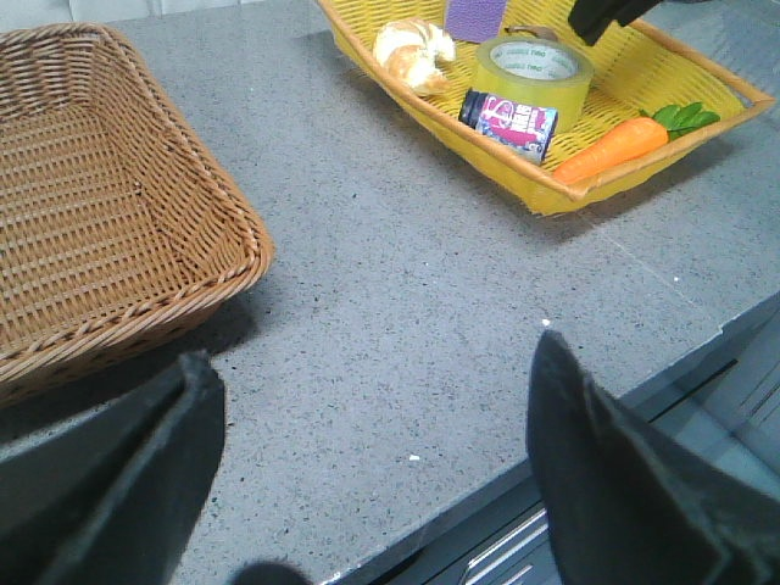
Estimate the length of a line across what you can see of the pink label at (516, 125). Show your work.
Actual span ≈ 6.1 cm
Edge pixels: (480, 114), (550, 137)
Span in pixels = √((550 - 480)² + (137 - 114)²) = 74 px
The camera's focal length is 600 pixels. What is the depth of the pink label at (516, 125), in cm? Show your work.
Distance = focal length · actual span / span in pixels = 600 · 6.1 / 74 = 49.5 cm
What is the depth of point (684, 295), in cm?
43.4
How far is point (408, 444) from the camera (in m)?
0.33
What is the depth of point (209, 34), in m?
0.67
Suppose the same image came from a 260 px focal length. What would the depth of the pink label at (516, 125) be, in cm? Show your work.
Distance = focal length · actual span / span in pixels = 260 · 6.1 / 74 = 21.4 cm
